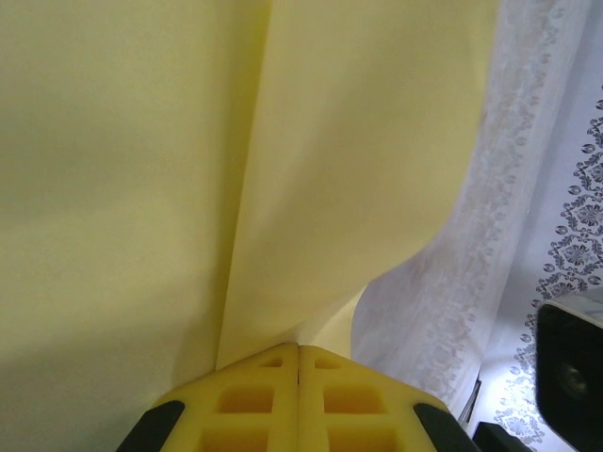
**Question:** The yellow paper seen at x=122, y=169 - up or down from the gripper's centerline in the wrist image? Use a full sentence.
**Answer:** To be aimed dead at the yellow paper seen at x=122, y=169, I should move in my camera view up.

**Question:** Which side of the fingers is the yellow paper seen at x=122, y=169 on, and how far over? Use a full sentence.
**Answer:** The left/right gap between the gripper fingers and the yellow paper seen at x=122, y=169 measures 24 millimetres left.

